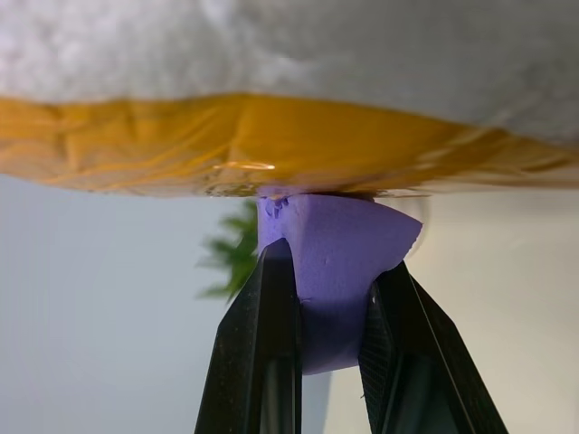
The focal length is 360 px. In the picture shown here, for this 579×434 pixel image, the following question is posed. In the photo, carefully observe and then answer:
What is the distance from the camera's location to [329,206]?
6.5 centimetres

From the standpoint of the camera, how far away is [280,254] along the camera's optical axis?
7.4 centimetres

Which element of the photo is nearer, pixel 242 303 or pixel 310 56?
pixel 310 56

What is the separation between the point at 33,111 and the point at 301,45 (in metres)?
0.036

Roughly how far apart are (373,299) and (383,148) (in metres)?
0.030

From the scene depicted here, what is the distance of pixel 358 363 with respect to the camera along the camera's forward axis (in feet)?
0.254

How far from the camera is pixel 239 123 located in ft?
0.165

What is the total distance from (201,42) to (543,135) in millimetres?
52

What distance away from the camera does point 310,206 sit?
0.214 ft

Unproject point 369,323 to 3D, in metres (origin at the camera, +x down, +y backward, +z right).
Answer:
(0.021, -0.071, 0.016)

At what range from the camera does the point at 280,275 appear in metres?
0.069

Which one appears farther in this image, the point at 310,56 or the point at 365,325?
the point at 365,325

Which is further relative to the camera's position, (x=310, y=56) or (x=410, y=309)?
(x=410, y=309)

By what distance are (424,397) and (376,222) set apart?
0.032 metres

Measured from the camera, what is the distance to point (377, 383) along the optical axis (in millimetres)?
67

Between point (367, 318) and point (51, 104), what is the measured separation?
0.064 metres

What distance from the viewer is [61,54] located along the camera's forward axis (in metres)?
0.043

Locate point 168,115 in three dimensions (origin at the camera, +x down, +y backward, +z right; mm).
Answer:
(-14, -48, -16)

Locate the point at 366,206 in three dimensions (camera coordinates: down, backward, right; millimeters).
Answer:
(-2, -66, 14)

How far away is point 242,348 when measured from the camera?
6.1cm

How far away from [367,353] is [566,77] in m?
0.057
